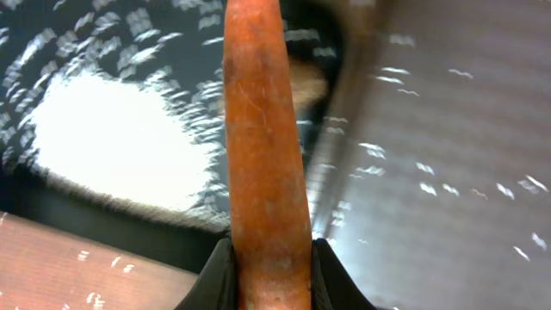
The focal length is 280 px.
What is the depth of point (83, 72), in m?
0.201
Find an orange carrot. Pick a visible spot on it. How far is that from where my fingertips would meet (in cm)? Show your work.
Where the fingertips would meet: at (274, 254), depth ≈ 9.5 cm
Orange carrot: at (270, 219), depth ≈ 7.8 cm
Ahead = object depth − fingertip depth = 7.8 − 9.5 = -1.7 cm
Right of the fingertips ≈ -0.1 cm
Down from the fingertips ≈ -1.6 cm
Straight-line distance = √(ahead² + right² + down²) = √((-1.7)² + (-0.1)² + (-1.6)²) = 2.3 cm
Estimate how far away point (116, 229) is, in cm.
23.5
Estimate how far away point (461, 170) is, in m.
0.198
